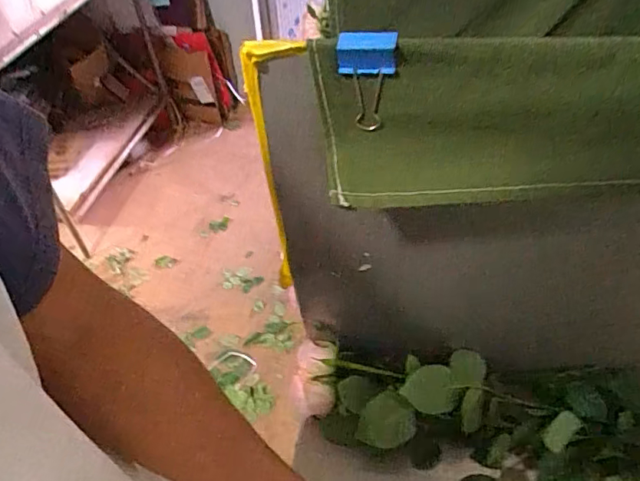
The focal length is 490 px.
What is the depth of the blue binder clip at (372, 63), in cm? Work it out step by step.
Edge pixels: (367, 31), (362, 130)
True span ~ 5.6 cm
Span in the image = sqrt((367 - 362)**2 + (130 - 31)**2) = 99 px
Depth = focal length * true span / span in the image = 490 * 5.6 / 99 = 27.7 cm
